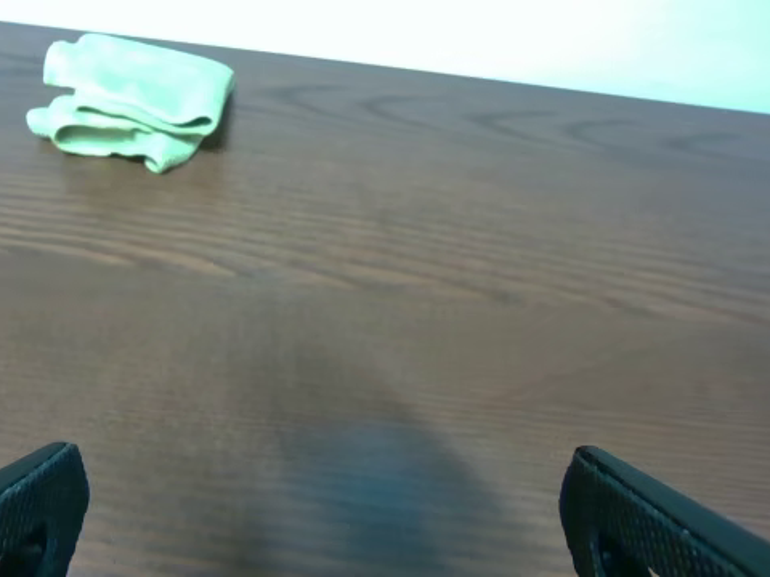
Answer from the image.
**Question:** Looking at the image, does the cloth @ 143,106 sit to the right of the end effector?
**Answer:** no

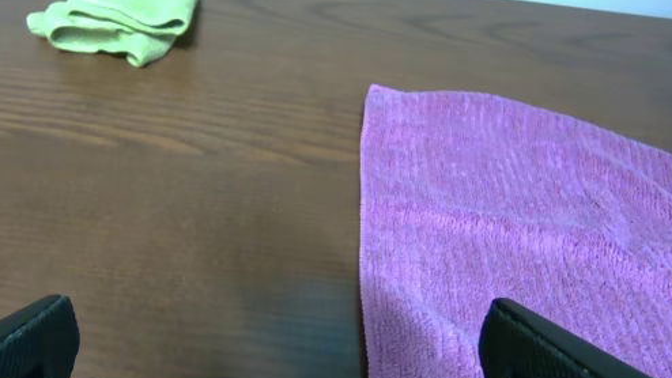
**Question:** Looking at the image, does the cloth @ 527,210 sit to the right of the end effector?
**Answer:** yes

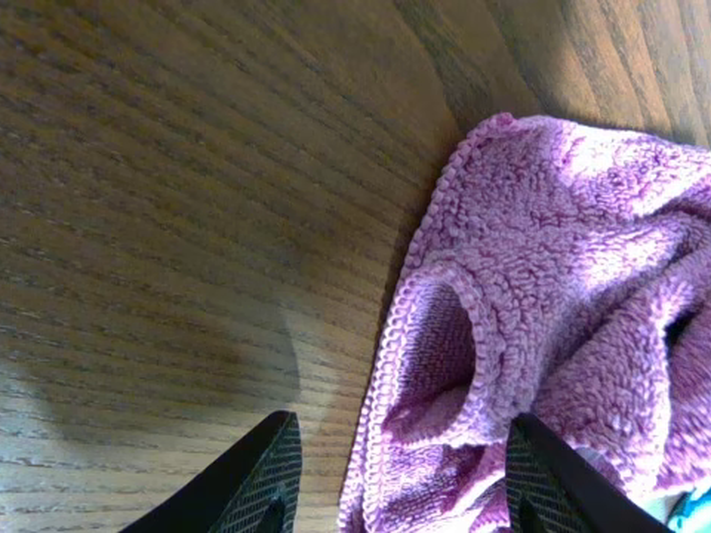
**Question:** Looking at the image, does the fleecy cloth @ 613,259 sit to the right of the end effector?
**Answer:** yes

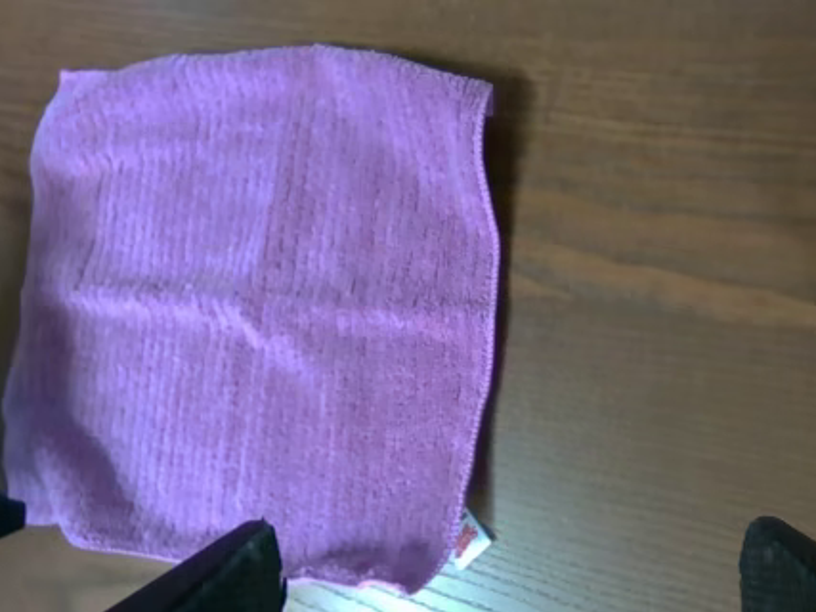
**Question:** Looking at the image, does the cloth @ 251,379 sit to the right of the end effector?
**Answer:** no

